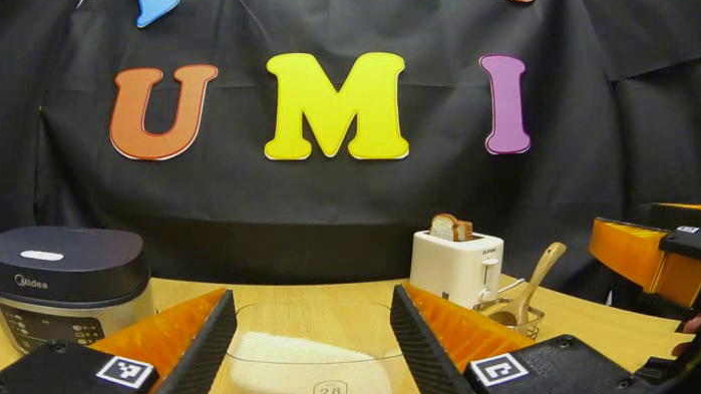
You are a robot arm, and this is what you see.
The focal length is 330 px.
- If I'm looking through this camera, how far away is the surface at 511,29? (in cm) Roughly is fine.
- Approx. 66 centimeters.
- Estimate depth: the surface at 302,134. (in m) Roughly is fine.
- Approx. 0.71 meters.
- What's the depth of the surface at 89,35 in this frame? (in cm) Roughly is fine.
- Approx. 62 centimeters.
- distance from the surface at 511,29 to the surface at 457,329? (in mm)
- Approx. 874 millimeters.
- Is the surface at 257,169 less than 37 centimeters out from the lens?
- No.
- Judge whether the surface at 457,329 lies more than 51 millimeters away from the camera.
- Yes.
